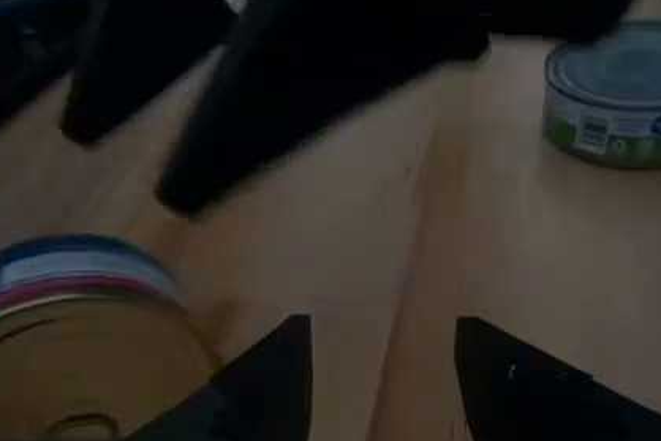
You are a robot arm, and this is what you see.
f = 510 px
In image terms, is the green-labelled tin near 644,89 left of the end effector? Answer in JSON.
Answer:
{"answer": false}
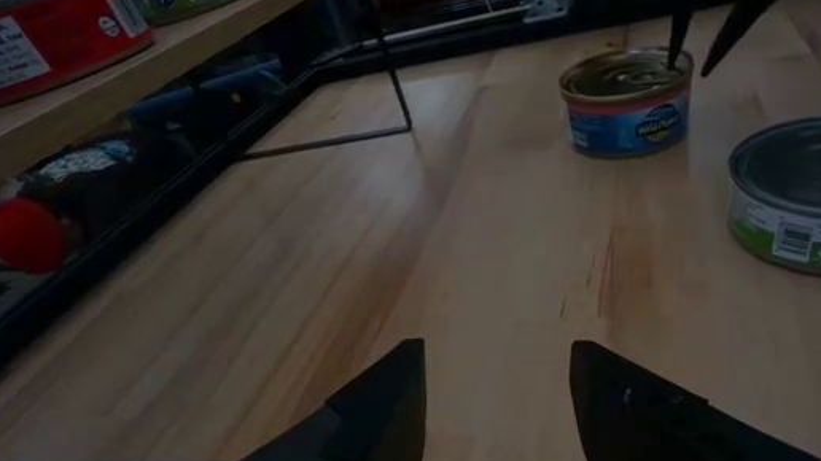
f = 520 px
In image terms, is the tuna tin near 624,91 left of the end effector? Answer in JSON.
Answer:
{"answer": false}
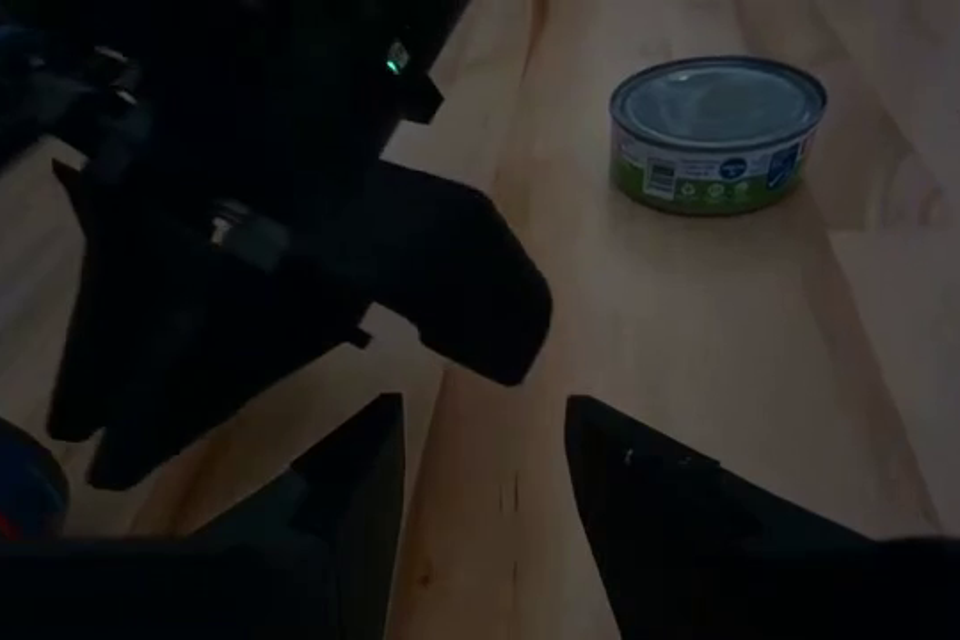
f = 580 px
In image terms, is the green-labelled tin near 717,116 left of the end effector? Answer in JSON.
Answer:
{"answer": false}
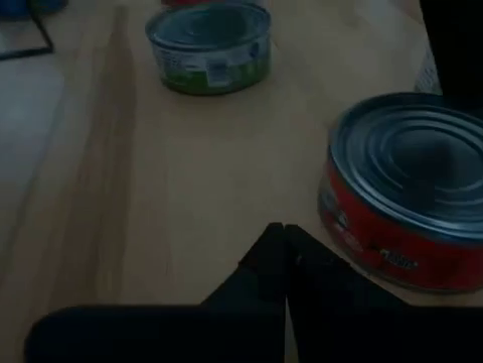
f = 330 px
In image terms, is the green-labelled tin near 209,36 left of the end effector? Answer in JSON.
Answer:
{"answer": true}
